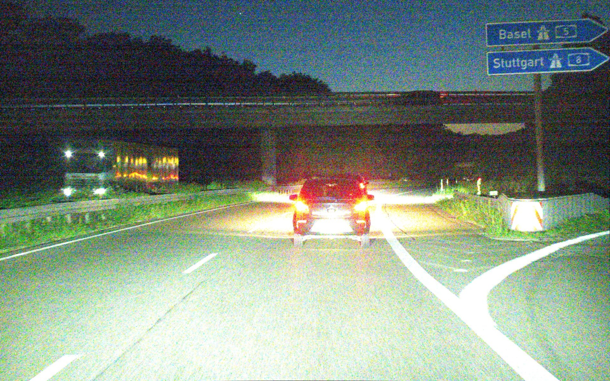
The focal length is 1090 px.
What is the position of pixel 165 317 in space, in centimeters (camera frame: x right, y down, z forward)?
(-144, 136, 1136)

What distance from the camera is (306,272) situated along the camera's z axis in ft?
55.6

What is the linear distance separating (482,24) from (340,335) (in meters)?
24.7

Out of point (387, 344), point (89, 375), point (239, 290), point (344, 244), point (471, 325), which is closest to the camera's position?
point (89, 375)

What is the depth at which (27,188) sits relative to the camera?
2382 centimetres

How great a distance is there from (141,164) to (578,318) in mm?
58861

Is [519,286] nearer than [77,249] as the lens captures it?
Yes

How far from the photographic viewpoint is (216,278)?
15.7 m

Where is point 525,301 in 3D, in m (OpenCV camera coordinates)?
(2.69, 1.39, 13.20)

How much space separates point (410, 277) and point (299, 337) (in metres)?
6.32

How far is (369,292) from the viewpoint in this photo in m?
14.0

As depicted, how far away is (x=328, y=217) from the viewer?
2170 cm

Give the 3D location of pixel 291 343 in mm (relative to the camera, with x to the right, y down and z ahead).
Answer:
(-100, 1407, 9818)

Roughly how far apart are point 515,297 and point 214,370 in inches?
250

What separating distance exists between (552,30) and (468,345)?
25.2 meters

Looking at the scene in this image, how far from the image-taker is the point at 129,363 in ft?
28.3

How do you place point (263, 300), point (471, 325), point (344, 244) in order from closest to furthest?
point (471, 325) → point (263, 300) → point (344, 244)

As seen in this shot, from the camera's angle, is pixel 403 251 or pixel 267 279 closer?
pixel 267 279

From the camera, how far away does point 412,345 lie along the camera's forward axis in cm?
988

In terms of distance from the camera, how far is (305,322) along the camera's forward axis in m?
11.0

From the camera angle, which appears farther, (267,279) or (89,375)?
(267,279)

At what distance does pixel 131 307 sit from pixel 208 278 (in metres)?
3.54

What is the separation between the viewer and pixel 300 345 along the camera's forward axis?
9561 mm
